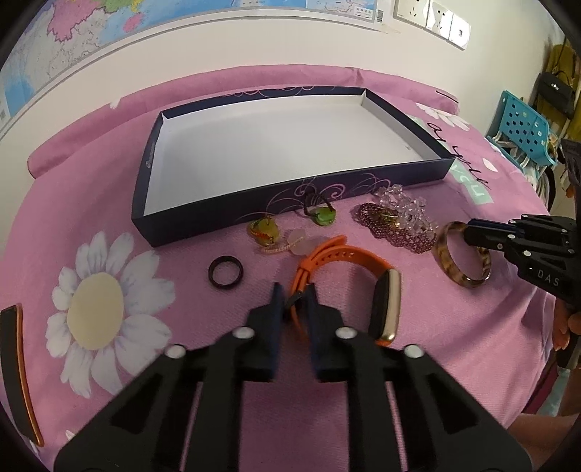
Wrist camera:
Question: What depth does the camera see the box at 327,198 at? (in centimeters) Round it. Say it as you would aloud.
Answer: sixteen centimetres

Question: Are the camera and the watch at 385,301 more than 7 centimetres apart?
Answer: yes

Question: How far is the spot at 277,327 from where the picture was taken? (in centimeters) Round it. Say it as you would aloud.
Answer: nine centimetres

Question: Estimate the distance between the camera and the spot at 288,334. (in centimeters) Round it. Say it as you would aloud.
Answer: eleven centimetres

